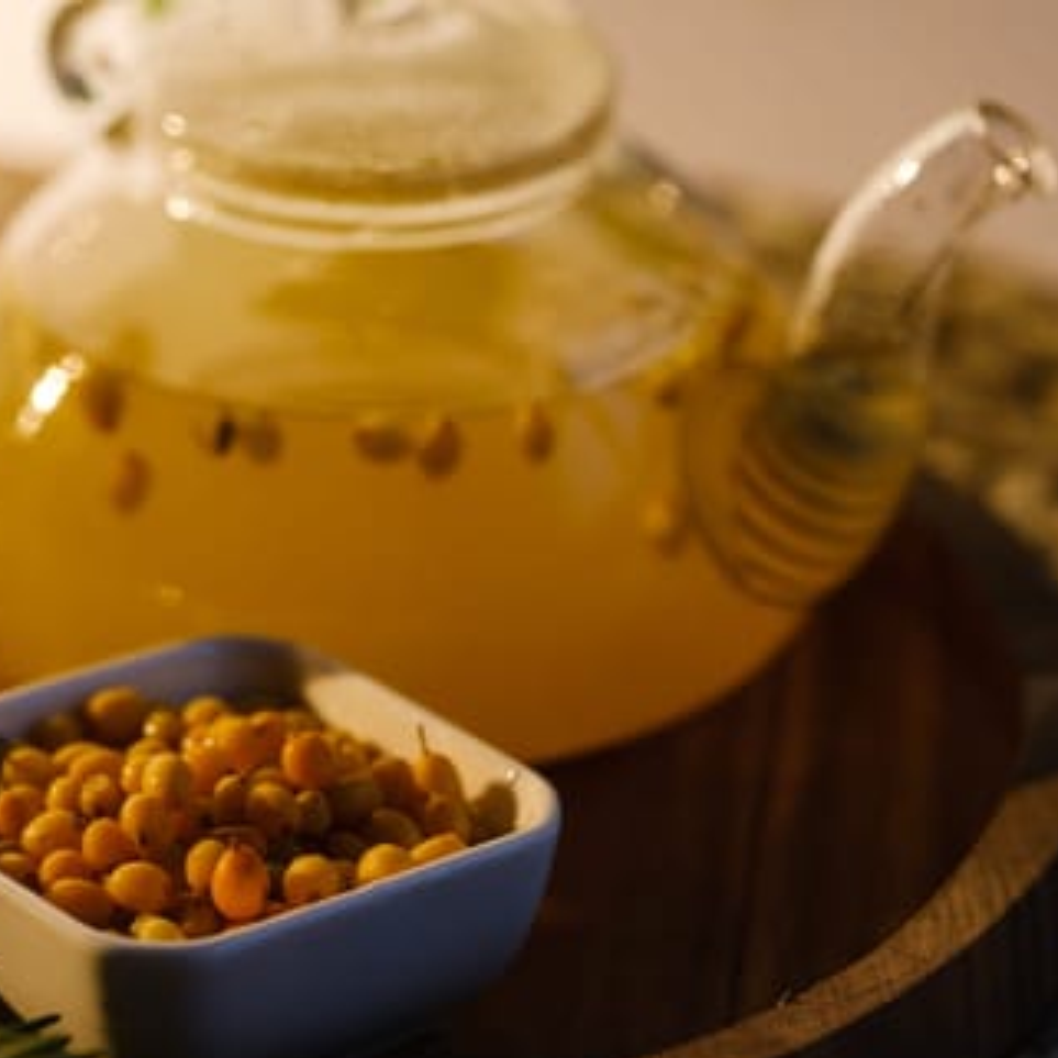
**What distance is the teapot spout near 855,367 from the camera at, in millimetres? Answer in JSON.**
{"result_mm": 690}

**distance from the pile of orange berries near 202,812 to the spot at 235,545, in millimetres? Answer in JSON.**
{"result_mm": 66}

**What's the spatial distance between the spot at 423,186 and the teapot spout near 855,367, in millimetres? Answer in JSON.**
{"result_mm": 71}

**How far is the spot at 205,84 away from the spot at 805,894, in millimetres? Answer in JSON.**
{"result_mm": 142}

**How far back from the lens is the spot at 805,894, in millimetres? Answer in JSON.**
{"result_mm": 661}

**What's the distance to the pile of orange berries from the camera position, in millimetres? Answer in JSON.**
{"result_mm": 606}

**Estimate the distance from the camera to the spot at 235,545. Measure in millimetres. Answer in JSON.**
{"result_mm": 663}

